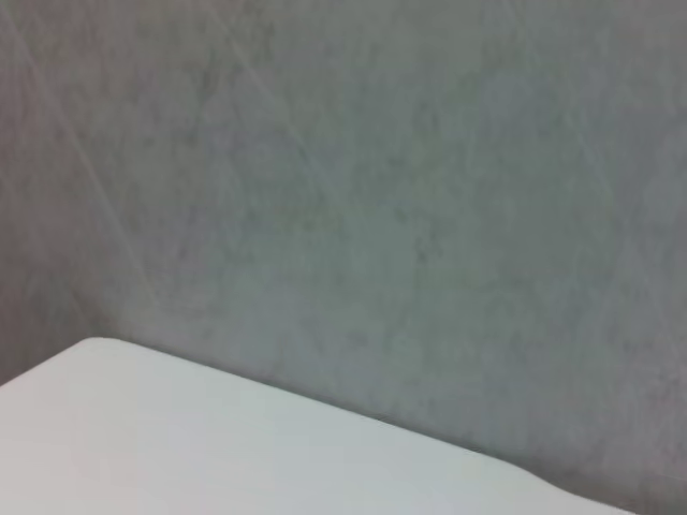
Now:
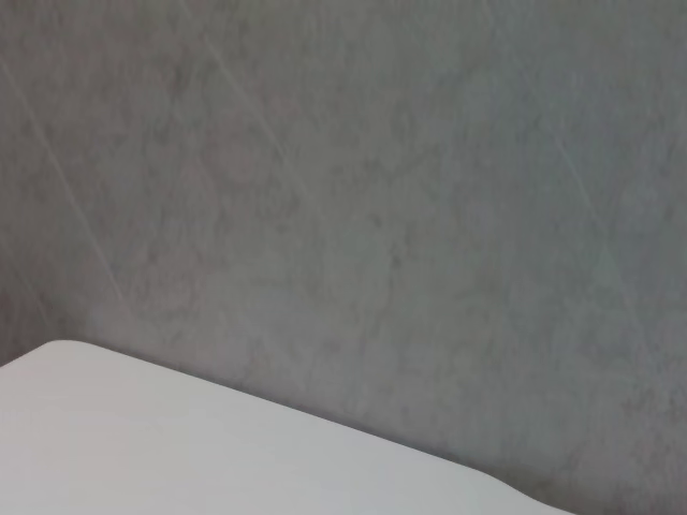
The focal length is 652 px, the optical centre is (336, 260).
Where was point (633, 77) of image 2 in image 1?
[653, 71]
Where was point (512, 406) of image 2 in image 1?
[537, 397]
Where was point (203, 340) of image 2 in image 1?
[232, 336]
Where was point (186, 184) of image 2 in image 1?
[214, 183]
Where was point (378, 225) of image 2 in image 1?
[402, 221]
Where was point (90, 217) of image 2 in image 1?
[122, 217]
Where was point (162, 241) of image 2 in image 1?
[191, 240]
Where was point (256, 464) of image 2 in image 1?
[286, 454]
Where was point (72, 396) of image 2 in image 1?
[108, 389]
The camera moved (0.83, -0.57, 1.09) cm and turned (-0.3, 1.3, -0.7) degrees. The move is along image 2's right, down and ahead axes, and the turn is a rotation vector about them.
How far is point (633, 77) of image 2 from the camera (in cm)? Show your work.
Match in image 1: (653, 71)
Lens distortion: small
With the camera's turn undone = (653, 71) rotated by (0.3, -1.3, 0.7) degrees = (638, 73)
Disparity in x = 638 - 633 = 5 px, too small to triangulate
Depth by eye ≈ 47.7 cm
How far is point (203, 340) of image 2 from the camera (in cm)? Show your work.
Match in image 1: (232, 336)
Lens distortion: small
With the camera's turn undone = (232, 336) rotated by (0.3, -1.3, 0.7) degrees = (216, 331)
Disparity in x = 216 - 203 = 13 px
Pixels from centre = 216 - 336 = -120 px
Depth = (focal length × move right - pixels from centre × move ahead) / disparity = (652 × 0.83 - (-120) × 1.09) / 13 = (541.16 - (-130.8)) / 13 = 671.96 / 13 = 51.7 cm
